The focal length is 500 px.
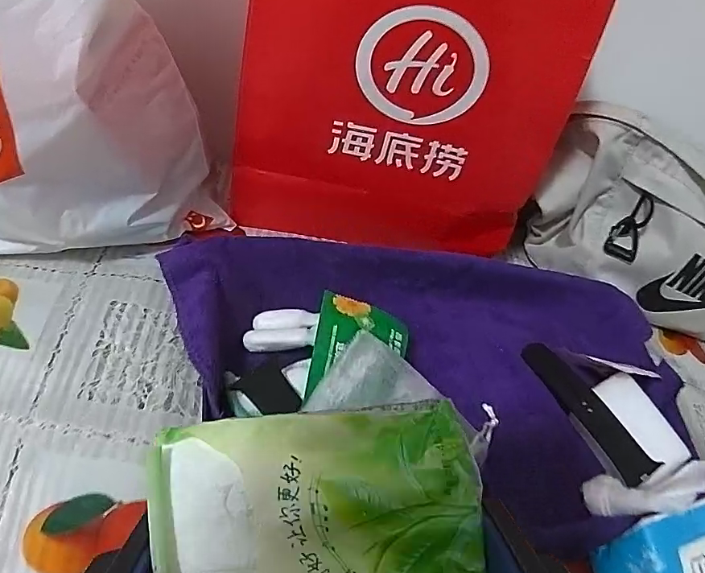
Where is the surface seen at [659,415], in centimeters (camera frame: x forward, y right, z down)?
(27.9, 20.9, 7.7)

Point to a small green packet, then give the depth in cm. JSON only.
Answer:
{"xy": [356, 326], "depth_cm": 27.5}

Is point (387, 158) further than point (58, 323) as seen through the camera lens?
Yes

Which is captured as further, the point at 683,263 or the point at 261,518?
the point at 683,263

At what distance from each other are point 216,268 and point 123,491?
0.455 ft

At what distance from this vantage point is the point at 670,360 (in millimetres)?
418

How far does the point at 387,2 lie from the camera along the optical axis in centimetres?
26.8

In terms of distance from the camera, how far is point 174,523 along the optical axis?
0.280ft

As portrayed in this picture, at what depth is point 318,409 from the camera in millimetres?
224

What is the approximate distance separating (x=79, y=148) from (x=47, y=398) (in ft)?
0.466

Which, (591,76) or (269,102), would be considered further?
(591,76)

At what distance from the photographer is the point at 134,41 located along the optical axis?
0.785 ft

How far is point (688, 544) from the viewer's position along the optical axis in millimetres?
196

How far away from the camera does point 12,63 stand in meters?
0.189

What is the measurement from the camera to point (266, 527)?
0.292 ft

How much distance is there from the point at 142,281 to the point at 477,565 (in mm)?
284

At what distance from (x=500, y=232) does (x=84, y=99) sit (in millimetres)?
313

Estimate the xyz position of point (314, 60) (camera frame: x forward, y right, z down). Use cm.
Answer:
(29.5, -2.2, -14.7)

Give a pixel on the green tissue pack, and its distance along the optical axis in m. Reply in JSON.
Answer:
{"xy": [315, 527], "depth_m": 0.092}
